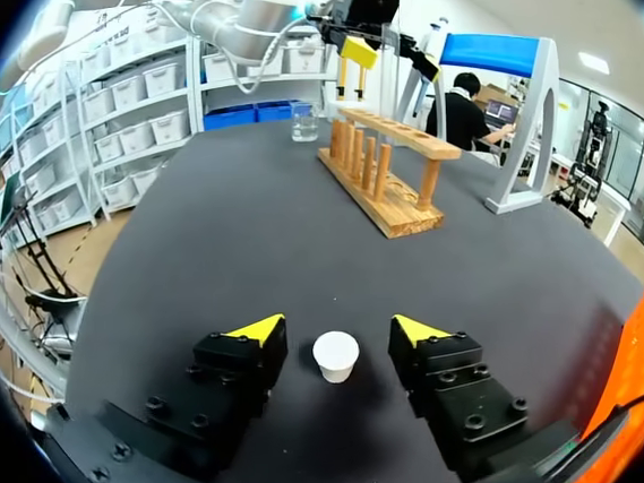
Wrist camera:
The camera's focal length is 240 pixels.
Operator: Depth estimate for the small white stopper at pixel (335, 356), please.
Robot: approx. 101 mm
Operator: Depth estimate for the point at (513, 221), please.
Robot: approx. 236 mm
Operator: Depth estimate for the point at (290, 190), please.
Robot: approx. 291 mm
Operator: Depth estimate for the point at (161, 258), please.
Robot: approx. 191 mm
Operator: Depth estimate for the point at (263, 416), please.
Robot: approx. 97 mm
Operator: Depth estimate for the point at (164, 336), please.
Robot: approx. 130 mm
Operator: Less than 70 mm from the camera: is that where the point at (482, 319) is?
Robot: no
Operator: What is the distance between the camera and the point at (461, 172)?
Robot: approx. 361 mm
